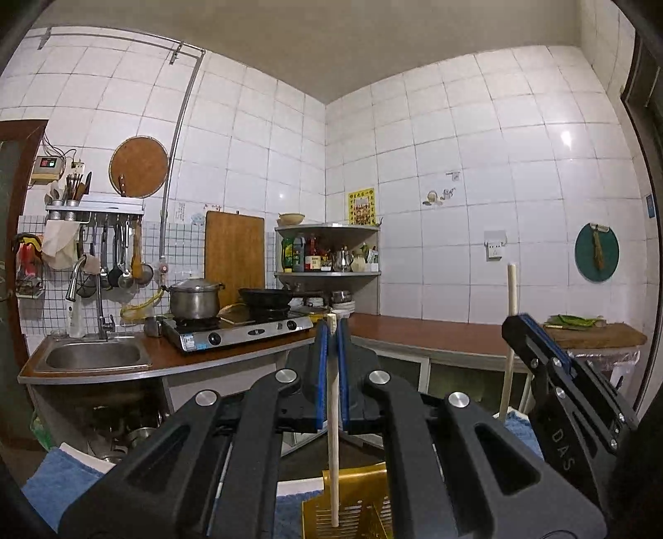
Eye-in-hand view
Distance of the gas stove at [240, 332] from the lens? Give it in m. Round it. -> 1.02 meters
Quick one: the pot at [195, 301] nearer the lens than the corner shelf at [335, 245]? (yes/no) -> Yes
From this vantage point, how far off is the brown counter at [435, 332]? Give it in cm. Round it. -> 126 centimeters
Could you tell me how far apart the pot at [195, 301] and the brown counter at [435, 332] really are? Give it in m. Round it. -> 1.19 meters
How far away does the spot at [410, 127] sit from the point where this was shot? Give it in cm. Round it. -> 166 centimeters
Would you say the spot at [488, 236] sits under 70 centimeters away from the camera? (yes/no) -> No
